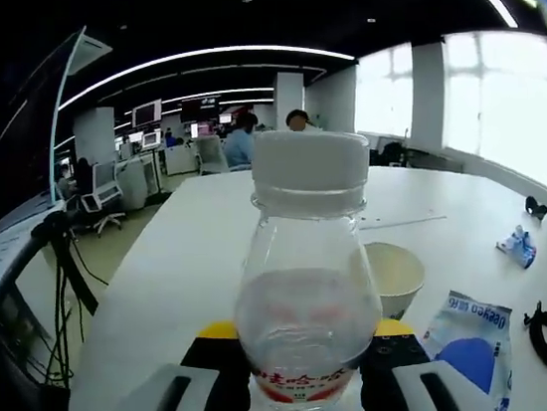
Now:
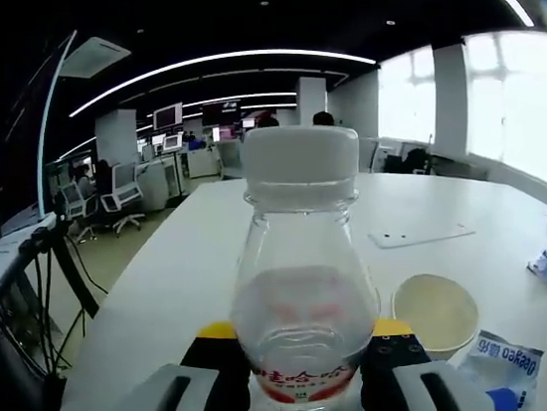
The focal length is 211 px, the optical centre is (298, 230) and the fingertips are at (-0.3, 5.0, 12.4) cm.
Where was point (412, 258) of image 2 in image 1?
[387, 237]
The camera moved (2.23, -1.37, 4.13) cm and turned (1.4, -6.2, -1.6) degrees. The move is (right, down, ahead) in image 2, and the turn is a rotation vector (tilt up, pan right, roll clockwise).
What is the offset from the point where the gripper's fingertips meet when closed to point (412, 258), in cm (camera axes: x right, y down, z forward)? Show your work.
Match in image 1: (387, 237)
Lens distortion: too large to triangulate
Depth by eye ~ 29.8 cm
Right of the camera ~ 18.1 cm
Down from the camera ~ 4.4 cm
Offset = (right, down, depth) - fingertips = (18.1, 4.4, 29.8) - (-0.3, 5.0, 12.4) = (18.4, -0.6, 17.4) cm
Between the fingers? no
